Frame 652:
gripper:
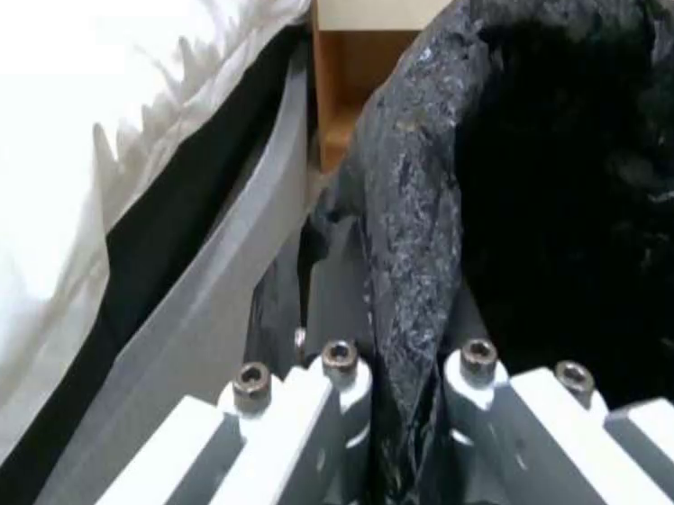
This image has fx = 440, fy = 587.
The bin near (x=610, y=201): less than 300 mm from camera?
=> Yes.
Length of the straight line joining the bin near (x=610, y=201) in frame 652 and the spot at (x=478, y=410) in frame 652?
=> 134 mm.
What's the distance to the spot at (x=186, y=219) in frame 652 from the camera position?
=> 624 mm.
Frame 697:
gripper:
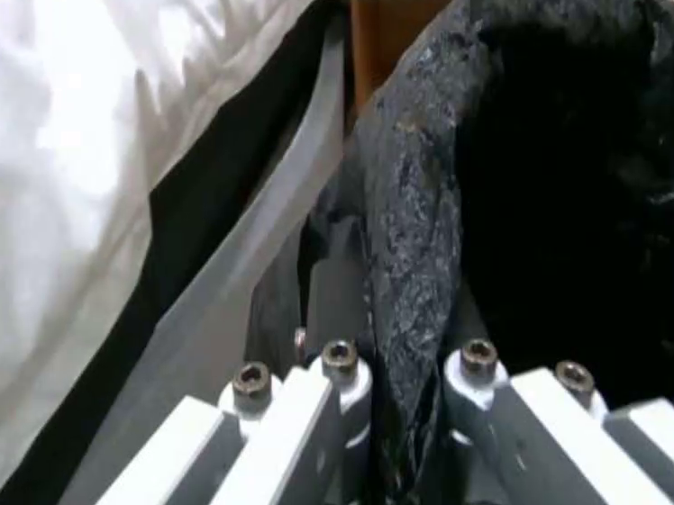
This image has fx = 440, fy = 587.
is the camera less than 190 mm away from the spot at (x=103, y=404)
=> No.
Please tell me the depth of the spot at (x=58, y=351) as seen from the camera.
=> 290 mm.
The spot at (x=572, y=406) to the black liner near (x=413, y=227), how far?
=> 45 mm.
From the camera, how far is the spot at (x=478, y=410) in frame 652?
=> 85 mm.
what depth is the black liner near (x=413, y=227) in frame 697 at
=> 105 mm.
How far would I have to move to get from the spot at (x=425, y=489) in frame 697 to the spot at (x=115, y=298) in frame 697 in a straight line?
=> 312 mm.
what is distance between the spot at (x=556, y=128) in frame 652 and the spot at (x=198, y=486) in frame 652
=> 158 mm.
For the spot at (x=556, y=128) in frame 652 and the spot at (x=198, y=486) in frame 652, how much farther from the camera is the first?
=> 94 mm.
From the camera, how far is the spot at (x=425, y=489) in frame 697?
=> 89 mm.
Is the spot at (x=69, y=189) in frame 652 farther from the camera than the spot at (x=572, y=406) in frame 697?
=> Yes.
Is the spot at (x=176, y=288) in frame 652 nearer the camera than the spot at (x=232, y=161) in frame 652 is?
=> Yes.
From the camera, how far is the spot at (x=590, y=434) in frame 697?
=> 70 mm.
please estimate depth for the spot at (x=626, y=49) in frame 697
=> 151 mm.
